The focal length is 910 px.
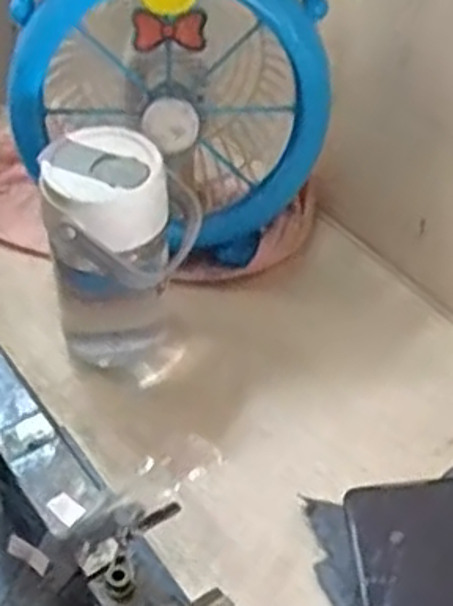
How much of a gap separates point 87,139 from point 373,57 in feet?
0.740

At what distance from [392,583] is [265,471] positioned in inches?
4.37

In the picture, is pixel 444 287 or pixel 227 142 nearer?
pixel 444 287

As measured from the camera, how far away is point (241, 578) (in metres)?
0.543

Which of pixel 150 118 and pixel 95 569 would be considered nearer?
pixel 95 569

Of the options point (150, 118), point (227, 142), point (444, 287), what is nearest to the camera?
point (150, 118)

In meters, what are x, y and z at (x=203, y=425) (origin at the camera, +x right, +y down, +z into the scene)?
(-0.016, 0.085, 0.625)

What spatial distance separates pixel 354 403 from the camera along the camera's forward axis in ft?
2.135

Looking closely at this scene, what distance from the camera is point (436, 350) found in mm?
692

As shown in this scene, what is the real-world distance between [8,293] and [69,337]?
9.6 centimetres

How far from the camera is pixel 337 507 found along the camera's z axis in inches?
22.46

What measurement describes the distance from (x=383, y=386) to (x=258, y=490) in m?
0.134

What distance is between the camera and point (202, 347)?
0.673 meters

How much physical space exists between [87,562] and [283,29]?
414 millimetres

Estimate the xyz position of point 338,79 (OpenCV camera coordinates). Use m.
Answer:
(0.086, -0.173, 0.718)

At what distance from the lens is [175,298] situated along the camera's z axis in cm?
68.9

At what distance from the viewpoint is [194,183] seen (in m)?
0.784

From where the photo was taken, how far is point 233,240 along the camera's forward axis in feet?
2.375

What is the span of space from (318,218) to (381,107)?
0.383 feet

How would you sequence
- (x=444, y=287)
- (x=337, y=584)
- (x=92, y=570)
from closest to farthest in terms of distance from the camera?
(x=92, y=570) → (x=337, y=584) → (x=444, y=287)

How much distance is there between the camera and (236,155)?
0.772m

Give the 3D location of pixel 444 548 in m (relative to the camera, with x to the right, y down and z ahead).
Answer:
(0.126, 0.142, 0.531)

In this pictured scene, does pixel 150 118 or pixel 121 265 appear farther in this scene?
pixel 150 118
